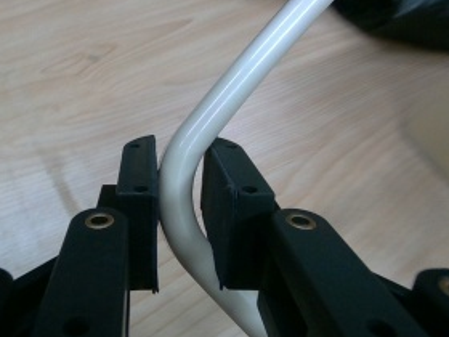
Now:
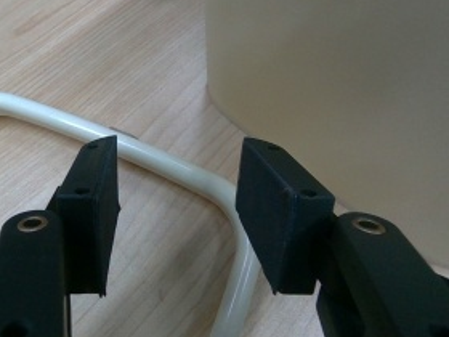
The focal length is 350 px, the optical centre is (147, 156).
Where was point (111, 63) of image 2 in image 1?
[333, 91]
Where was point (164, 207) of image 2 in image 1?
[377, 194]
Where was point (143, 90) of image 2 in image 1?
[357, 116]
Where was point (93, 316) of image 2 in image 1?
hidden
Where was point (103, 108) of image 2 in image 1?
[330, 120]
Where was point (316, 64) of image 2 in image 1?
out of view
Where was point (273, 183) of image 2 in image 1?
on the gripper
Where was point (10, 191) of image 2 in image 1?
[270, 155]
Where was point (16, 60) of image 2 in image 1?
hidden
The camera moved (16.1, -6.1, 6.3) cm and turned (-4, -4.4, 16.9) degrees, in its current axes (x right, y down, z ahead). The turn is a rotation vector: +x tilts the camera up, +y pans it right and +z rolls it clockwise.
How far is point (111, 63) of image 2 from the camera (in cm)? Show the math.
In image 1: (333, 91)
Lens distortion: small
Corrected for the turn = (333, 91) rotated by (4, 4.4, -16.9) degrees = (340, 3)
Disparity in x = 340 - 111 = 229 px
Pixels from centre = 340 - 147 = 193 px
Depth = (focal length × move right - pixels from centre × move ahead) / disparity = (350 × 16.1 - 193 × 6.3) / 229 = (5635 - 1215.9) / 229 = 4419.1 / 229 = 19.3 cm
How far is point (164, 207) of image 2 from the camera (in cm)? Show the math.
In image 1: (377, 194)
Lens distortion: small
Corrected for the turn = (377, 194) rotated by (4, 4.4, -16.9) degrees = (415, 95)
Disparity in x = 415 - 164 = 251 px
Pixels from centre = 415 - 147 = 268 px
Depth = (focal length × move right - pixels from centre × move ahead) / disparity = (350 × 16.1 - 268 × 6.3) / 251 = (5635 - 1688.4) / 251 = 3946.6 / 251 = 15.7 cm
